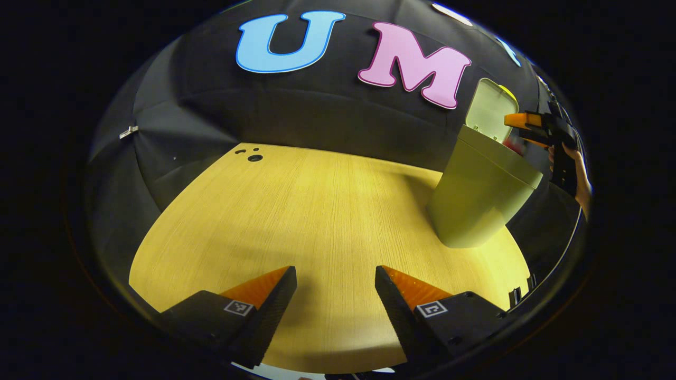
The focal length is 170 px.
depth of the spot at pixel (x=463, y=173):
29.1 centimeters.
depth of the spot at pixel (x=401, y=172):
61.1 centimeters.
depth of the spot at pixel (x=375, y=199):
45.2 centimeters.
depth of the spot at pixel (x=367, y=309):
20.7 centimeters.
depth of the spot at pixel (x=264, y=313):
6.7 centimeters.
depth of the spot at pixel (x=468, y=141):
27.1 centimeters.
